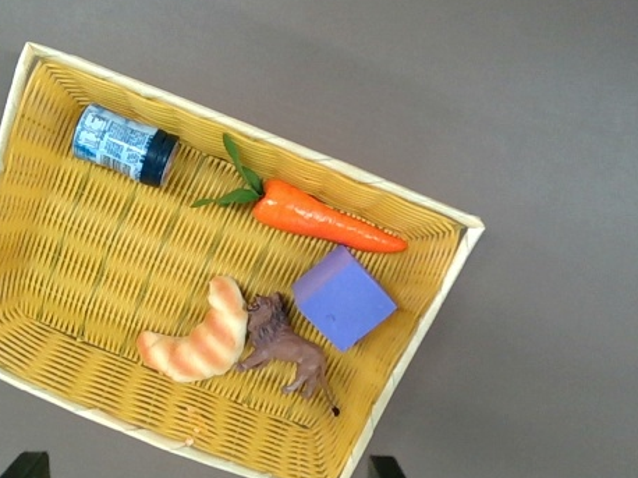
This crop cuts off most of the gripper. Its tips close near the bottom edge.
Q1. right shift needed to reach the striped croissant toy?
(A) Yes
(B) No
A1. (B) No

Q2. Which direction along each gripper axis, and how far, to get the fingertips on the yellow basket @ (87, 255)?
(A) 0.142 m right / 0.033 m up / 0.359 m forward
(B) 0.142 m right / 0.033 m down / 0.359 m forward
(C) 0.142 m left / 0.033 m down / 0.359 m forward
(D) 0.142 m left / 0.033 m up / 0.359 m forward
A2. (D) 0.142 m left / 0.033 m up / 0.359 m forward

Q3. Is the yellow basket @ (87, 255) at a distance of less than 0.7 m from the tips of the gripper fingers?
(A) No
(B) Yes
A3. (B) Yes

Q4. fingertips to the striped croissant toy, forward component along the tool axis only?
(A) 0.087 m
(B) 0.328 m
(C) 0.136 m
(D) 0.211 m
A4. (B) 0.328 m

